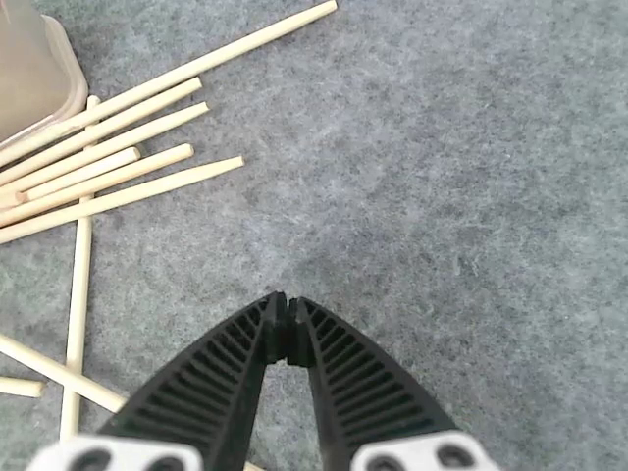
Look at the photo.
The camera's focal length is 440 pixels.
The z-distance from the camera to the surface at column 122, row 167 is 186 mm.
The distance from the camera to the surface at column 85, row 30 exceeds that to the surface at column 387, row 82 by 39 mm.
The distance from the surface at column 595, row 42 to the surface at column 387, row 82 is 81 mm.
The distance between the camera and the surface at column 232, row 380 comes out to 95 mm.
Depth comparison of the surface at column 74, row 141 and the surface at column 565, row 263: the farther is the surface at column 74, row 141.
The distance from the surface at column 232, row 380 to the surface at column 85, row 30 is 209 mm.
